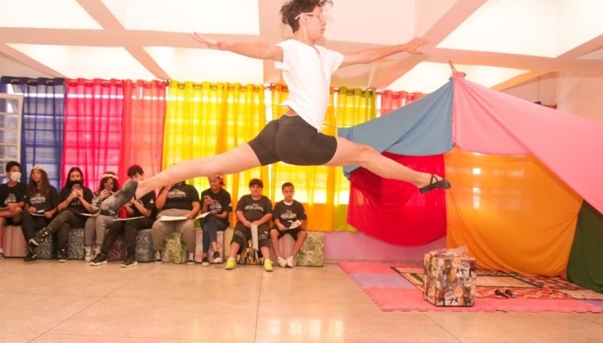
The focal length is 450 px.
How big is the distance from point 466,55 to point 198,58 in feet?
11.2

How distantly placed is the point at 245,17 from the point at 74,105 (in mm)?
3114

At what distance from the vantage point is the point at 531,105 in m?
3.54

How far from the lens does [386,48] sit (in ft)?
8.85

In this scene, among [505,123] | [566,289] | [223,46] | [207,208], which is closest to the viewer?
[223,46]

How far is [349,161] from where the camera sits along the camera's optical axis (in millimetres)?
2461

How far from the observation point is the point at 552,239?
513 cm

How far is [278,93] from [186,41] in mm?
1812

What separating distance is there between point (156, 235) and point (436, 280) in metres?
3.23

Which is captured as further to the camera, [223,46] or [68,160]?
[68,160]

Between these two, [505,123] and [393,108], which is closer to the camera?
[505,123]

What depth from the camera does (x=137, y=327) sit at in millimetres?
2965

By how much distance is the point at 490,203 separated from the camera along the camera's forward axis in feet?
17.5

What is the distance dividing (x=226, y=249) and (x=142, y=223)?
1.08 meters

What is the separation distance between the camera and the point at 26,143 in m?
5.88

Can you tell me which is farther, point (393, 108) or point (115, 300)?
point (393, 108)

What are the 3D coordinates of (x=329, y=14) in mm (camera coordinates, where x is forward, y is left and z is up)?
(4152, -257, 1455)

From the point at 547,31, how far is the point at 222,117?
3.84m

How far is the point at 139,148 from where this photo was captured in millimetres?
5930

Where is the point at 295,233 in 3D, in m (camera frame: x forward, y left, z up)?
(5.60, 0.07, -0.77)

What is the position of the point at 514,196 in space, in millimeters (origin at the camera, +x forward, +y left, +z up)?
(5320, -2526, -298)

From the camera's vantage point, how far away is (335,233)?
6078mm

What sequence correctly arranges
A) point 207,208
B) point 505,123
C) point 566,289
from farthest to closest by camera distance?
point 207,208 > point 566,289 > point 505,123
